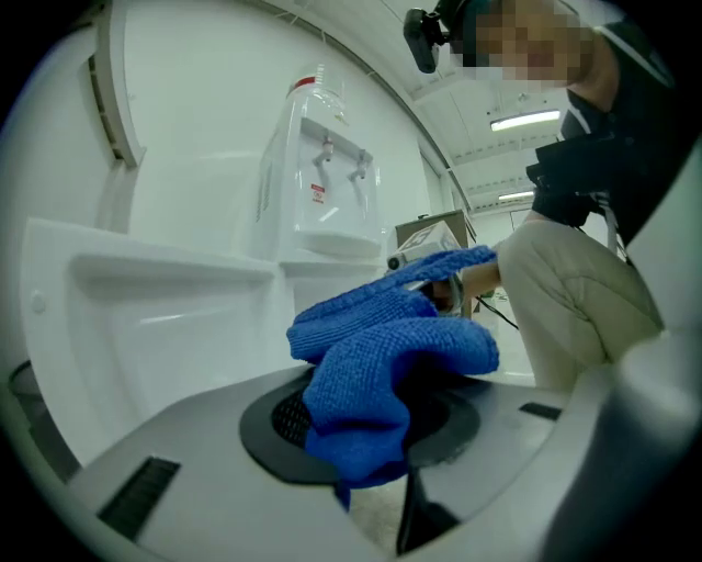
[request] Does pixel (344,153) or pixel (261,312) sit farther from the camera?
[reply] That's pixel (344,153).
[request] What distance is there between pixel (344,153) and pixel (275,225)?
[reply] Best guess: 31.5 centimeters.
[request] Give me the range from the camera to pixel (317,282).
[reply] Maybe 36.5 centimeters.
